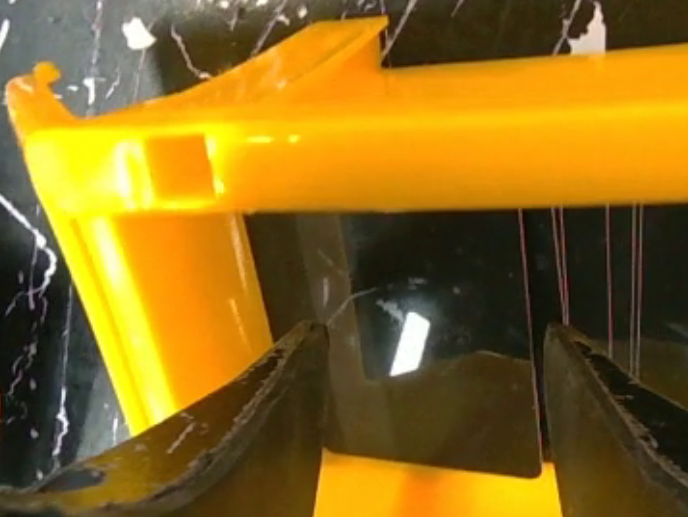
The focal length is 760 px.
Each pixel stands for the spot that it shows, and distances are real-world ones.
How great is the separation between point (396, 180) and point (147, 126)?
3.3cm

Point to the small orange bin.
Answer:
[515, 124]

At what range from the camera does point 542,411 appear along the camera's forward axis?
0.549 feet

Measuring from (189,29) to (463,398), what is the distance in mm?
98

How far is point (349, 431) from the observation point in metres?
0.181

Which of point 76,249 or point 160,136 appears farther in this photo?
point 76,249

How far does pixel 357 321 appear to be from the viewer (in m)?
0.169

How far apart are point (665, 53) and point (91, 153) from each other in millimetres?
98

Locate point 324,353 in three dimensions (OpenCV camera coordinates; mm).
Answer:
(-3, 18, 146)

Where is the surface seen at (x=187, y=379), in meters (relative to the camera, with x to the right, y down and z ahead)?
(-0.027, 0.021, 0.140)

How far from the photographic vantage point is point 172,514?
6.8 cm

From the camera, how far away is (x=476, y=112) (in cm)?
9.0

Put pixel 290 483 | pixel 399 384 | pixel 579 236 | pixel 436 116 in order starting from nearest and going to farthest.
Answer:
pixel 436 116 < pixel 290 483 < pixel 579 236 < pixel 399 384

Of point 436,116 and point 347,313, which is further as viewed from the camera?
point 347,313

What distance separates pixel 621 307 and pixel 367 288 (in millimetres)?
55

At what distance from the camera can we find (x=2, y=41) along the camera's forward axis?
168 mm

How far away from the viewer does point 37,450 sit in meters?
0.222

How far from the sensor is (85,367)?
204 mm
